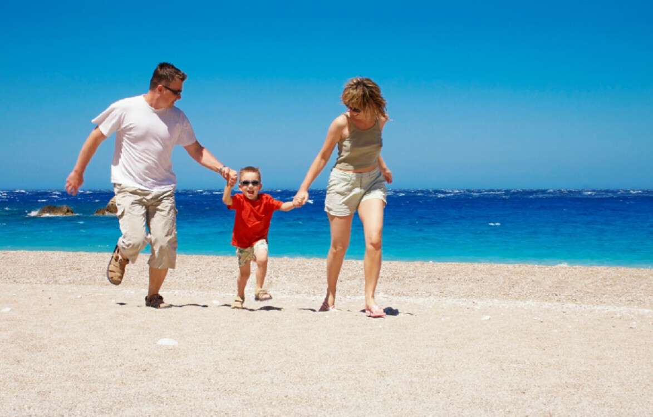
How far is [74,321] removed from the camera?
4586 millimetres

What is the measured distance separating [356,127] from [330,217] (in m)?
0.88

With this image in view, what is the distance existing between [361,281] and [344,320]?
481cm

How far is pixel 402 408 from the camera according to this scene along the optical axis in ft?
9.37

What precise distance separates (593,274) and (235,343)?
874 cm

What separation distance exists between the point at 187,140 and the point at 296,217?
2611 centimetres

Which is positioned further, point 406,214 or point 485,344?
point 406,214

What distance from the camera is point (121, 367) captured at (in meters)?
3.37

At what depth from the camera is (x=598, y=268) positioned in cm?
1187

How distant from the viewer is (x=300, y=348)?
12.8 feet

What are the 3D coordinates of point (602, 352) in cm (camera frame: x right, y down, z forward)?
(192, 100, 398)

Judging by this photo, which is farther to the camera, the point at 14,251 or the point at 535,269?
the point at 14,251

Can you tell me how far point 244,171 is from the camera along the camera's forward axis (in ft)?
19.1

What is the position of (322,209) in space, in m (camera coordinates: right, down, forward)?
(-0.27, 0.10, 39.94)

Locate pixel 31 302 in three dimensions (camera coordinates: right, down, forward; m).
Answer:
(-2.88, 0.92, 5.61)

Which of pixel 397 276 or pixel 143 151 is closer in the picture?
pixel 143 151

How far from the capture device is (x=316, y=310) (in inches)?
228

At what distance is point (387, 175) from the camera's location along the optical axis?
18.5ft

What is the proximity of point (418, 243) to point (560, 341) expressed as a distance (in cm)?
1512

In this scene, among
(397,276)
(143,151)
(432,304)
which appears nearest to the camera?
(143,151)

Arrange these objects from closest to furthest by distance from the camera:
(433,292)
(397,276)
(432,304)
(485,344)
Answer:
(485,344) < (432,304) < (433,292) < (397,276)

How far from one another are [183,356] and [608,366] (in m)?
2.69

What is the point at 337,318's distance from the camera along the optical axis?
500 cm
